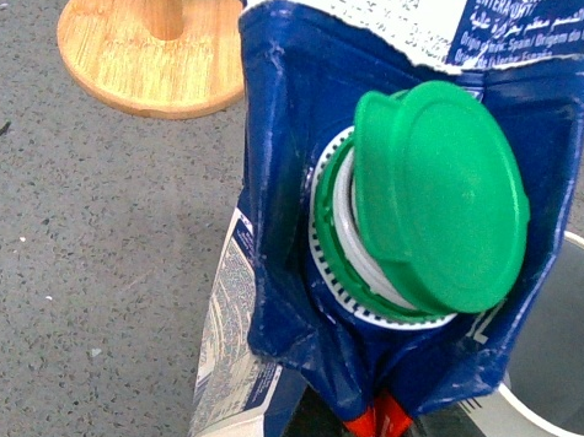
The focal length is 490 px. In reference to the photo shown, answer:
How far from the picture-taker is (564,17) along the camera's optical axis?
0.262 feet

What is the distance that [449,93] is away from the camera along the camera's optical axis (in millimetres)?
68

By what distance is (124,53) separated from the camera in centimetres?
31.5

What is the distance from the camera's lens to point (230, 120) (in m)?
0.317

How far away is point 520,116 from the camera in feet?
0.262

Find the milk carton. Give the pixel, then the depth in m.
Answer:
(292, 195), 0.073 m

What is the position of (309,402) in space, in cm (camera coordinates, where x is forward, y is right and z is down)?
(7.3, 0.3, 2.8)

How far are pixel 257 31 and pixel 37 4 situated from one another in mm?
333

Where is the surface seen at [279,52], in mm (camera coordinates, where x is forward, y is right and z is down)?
(72, -2, -24)

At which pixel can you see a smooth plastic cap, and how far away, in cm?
(444, 201), 6.4 cm

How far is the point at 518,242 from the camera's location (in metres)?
0.068

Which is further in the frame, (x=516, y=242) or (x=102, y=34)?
(x=102, y=34)

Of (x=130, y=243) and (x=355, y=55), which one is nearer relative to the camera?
(x=355, y=55)

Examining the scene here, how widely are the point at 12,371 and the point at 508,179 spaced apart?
223 millimetres

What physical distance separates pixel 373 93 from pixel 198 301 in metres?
0.203

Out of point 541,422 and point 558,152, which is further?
point 541,422

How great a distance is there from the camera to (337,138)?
7.6 cm

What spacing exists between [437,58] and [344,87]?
19 millimetres

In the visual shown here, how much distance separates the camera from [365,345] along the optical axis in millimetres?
76
